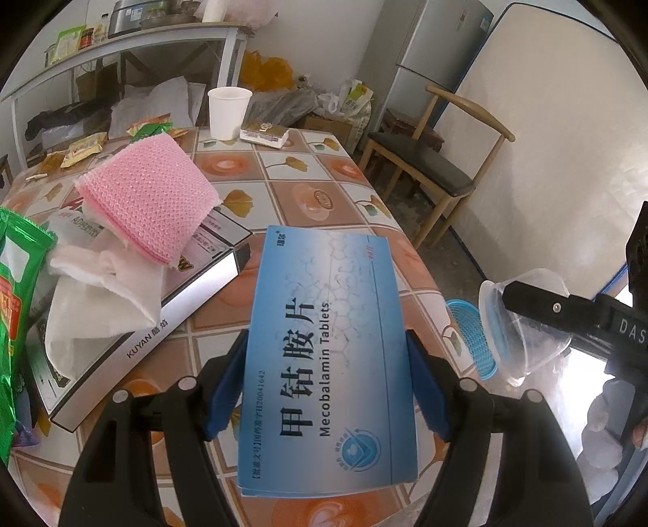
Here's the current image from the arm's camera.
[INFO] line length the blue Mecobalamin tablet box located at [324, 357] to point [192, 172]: 0.17 m
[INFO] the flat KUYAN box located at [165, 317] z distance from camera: 0.14 m
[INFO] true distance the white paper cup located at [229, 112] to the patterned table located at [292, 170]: 0.16 m
